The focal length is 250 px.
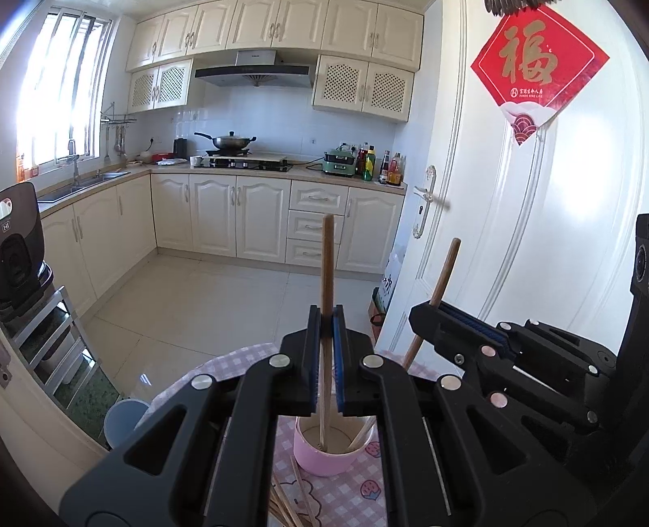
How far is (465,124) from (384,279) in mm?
1014

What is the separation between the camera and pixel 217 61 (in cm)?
151.2

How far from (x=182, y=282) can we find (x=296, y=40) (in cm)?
196.6

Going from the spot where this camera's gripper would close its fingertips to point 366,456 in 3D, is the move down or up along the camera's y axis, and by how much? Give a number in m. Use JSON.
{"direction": "down", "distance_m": 0.241}

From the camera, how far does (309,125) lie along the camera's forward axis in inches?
77.21

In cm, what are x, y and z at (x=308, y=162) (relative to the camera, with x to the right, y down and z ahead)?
(-16.1, -75.4, 207.9)

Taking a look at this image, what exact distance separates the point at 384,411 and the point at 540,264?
1.588 ft

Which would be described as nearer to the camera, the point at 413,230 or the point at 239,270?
the point at 413,230

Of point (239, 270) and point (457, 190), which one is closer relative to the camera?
point (457, 190)

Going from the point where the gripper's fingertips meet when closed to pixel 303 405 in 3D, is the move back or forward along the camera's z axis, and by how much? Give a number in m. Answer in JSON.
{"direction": "back", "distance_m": 0.066}

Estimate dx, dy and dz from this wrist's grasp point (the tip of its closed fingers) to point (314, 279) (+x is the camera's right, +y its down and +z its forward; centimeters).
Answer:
(-9.2, 19.0, 178.9)

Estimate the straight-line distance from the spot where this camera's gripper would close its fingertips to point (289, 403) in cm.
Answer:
6.8

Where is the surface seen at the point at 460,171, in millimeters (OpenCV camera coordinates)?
(369, -215, 597)

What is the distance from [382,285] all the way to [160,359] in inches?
51.92

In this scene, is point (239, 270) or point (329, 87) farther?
point (239, 270)

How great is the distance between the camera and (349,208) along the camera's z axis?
1752 mm

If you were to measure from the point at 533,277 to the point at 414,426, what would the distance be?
1.608 ft

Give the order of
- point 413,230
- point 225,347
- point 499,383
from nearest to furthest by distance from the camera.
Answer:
point 499,383, point 413,230, point 225,347

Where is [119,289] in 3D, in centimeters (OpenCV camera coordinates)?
(-151.9, 29.0, 135.8)

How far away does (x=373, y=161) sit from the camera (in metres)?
1.770

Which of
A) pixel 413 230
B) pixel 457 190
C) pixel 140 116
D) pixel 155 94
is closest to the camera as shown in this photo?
pixel 457 190

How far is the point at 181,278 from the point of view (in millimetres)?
1649

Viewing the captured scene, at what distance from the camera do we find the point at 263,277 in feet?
6.051

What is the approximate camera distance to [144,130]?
1.852 meters

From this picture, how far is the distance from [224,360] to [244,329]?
3.453 feet

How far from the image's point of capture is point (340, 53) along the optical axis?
142.1 cm

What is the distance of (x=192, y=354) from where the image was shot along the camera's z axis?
1.089 m
